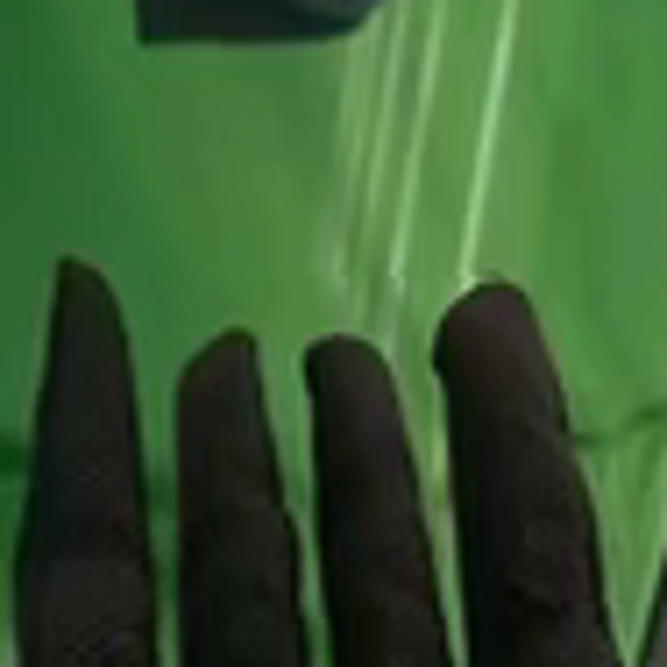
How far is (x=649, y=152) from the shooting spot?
1.403m

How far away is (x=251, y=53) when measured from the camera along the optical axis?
135.1 cm

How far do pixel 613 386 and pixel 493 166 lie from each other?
0.315 m

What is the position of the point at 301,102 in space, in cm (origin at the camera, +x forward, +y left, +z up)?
(136.4, 5.3, 21.1)

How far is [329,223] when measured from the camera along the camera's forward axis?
1387 millimetres

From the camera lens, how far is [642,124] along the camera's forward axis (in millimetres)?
1398

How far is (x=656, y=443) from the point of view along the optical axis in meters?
1.451

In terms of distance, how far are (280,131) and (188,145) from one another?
0.153m

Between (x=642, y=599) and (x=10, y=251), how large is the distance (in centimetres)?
119.4

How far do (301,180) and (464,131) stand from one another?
0.918ft

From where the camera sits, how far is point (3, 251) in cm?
136.3

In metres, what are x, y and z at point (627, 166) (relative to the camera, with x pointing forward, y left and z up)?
(1.402, -0.508, 0.159)

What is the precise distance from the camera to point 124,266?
1375 millimetres

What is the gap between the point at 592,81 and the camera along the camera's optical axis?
1.390m

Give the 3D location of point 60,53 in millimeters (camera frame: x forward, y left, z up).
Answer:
(1337, 442, 252)

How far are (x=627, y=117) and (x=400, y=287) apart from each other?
0.420 meters

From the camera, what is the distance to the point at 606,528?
4.819 ft

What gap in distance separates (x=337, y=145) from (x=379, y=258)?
13.0cm
